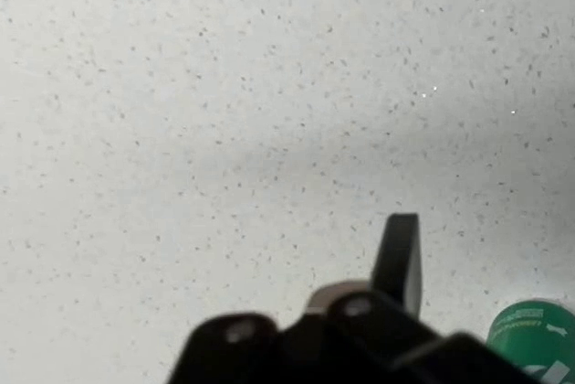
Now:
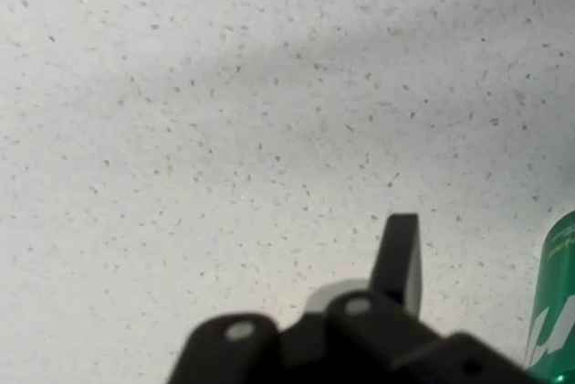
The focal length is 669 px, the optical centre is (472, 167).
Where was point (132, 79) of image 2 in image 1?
[193, 178]
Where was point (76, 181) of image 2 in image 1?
[129, 250]
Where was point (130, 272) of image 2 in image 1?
[157, 326]
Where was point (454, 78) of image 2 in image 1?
[434, 200]
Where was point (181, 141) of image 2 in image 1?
[221, 227]
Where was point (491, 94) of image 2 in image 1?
[460, 214]
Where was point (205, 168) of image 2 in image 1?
[237, 249]
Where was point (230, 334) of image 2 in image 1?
on the gripper
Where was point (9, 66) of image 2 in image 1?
[98, 159]
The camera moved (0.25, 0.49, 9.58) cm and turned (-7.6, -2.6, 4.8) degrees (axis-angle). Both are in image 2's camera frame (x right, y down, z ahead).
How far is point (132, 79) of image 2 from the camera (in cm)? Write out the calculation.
In image 1: (193, 178)
Lens distortion: small
Corrected for the turn = (193, 178) rotated by (7.6, 2.6, -4.8) degrees = (225, 111)
Disparity in x = 225 - 132 = 93 px
Pixels from centre = 225 - 472 = -247 px
Depth = (focal length · move right - pixels from centre · move ahead) / disparity = (669 · 0.25 - (-247) · 9.58) / 93 = (167.25 - (-2366.26)) / 93 = 2533.51 / 93 = 27.2 cm
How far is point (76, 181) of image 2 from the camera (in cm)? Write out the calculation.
In image 1: (129, 250)
Lens distortion: small
Corrected for the turn = (129, 250) rotated by (7.6, 2.6, -4.8) degrees = (174, 186)
Disparity in x = 174 - 76 = 98 px
Pixels from centre = 174 - 472 = -298 px
Depth = (focal length · move right - pixels from centre · move ahead) / disparity = (669 · 0.25 - (-298) · 9.58) / 98 = (167.25 - (-2854.84)) / 98 = 3022.09 / 98 = 30.8 cm
